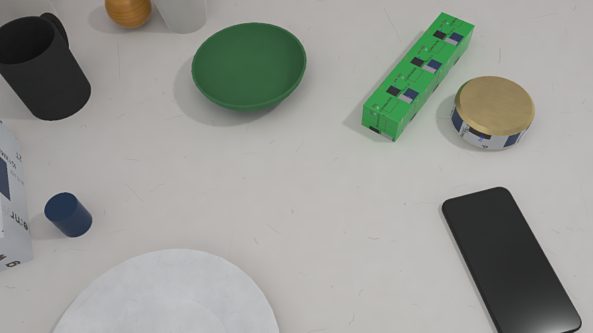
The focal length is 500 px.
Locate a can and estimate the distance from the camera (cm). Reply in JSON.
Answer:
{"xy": [492, 112], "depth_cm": 54.3}

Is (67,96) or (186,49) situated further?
(186,49)

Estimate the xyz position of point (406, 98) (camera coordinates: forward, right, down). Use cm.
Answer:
(55.6, 12.1, -7.5)

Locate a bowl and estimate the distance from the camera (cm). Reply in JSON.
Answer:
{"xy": [249, 66], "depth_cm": 64.1}

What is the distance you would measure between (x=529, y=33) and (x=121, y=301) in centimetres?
58.5

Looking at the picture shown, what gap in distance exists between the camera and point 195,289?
48.2 centimetres

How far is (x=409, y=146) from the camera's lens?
56.7 centimetres

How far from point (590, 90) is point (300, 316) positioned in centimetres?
43.4

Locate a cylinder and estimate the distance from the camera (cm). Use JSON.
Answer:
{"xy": [68, 215], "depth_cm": 49.9}

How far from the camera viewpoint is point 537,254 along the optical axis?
483 millimetres

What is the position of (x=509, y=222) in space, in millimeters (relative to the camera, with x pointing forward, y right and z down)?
(502, 214, 56)

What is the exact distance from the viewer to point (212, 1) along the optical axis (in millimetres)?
719

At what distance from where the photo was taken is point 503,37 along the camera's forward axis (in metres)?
0.650

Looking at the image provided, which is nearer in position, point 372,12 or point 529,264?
point 529,264

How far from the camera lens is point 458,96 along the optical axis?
559 millimetres

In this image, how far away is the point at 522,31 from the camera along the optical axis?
2.147ft

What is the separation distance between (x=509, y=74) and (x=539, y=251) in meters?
0.237

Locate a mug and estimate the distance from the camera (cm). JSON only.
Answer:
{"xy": [46, 74], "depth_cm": 55.9}

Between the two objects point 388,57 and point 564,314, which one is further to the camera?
point 388,57

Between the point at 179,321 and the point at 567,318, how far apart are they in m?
0.353

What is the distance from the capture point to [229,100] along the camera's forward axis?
60.9 cm
